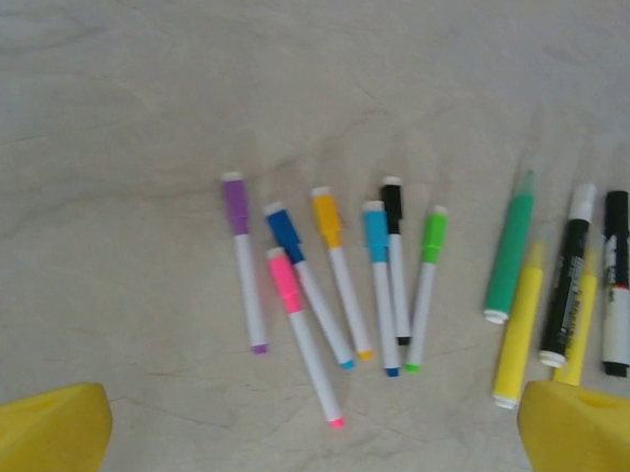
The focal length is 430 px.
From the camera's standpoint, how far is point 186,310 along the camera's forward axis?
0.818ft

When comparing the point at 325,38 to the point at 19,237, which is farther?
the point at 325,38

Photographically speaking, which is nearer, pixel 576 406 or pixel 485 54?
pixel 576 406

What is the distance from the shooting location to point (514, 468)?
27.5 centimetres

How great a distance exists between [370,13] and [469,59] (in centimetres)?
9.0

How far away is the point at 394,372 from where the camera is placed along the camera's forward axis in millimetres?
263

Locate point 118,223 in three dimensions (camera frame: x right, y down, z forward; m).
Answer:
(-0.118, -0.008, 0.252)

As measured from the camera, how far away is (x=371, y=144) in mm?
307

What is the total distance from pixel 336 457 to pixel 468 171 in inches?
8.70

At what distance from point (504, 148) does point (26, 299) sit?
343 mm

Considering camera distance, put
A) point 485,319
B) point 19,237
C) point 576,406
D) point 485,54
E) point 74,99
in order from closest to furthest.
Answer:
1. point 576,406
2. point 19,237
3. point 74,99
4. point 485,319
5. point 485,54

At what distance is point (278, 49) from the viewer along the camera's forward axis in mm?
308

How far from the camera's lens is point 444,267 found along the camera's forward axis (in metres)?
0.298

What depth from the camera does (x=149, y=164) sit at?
0.265 meters

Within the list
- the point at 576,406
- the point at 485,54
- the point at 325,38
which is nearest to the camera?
the point at 576,406

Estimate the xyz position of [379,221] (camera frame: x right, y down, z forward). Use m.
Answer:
(0.043, -0.009, 0.283)

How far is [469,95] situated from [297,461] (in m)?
0.295

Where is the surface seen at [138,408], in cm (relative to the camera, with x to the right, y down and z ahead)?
(-9.7, 9.6, 23.0)

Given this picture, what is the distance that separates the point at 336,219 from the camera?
275 millimetres

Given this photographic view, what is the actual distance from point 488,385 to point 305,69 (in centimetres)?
25.5

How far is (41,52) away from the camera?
10.44 inches

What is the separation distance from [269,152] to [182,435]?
181 millimetres

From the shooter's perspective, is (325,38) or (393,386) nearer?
(393,386)
